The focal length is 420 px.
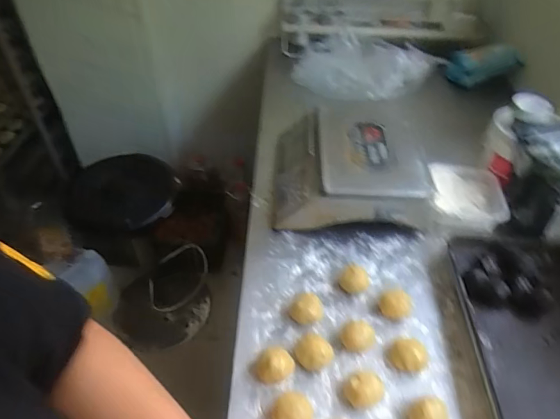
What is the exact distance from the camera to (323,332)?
29.20 inches

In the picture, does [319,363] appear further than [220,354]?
No

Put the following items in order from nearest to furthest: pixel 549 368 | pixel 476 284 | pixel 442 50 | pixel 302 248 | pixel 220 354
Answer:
pixel 549 368, pixel 476 284, pixel 302 248, pixel 442 50, pixel 220 354

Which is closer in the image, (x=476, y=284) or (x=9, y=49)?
(x=476, y=284)

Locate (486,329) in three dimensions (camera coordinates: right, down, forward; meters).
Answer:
(0.351, 0.204, 0.715)

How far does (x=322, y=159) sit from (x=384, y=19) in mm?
837

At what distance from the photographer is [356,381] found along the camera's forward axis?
2.086ft

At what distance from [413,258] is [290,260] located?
260mm

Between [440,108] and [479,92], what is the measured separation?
133 millimetres

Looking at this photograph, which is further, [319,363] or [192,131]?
[192,131]

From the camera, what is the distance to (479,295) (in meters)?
0.76

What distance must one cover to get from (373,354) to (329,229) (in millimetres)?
273

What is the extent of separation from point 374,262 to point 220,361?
0.99 m

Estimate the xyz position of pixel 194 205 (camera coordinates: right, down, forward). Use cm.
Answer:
(-36.9, -1.7, 181.8)

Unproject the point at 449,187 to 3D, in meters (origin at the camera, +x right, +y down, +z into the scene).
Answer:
(0.392, -0.050, 0.967)

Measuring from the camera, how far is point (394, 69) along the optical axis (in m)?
1.26

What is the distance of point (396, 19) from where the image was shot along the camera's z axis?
1.45m

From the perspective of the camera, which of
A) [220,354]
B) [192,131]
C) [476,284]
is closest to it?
[476,284]

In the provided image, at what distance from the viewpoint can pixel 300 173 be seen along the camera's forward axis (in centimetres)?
93.0

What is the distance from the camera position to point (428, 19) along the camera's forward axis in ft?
4.55

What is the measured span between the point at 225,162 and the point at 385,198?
1.29 metres

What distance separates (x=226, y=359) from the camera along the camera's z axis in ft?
5.29

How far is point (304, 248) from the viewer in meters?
0.87
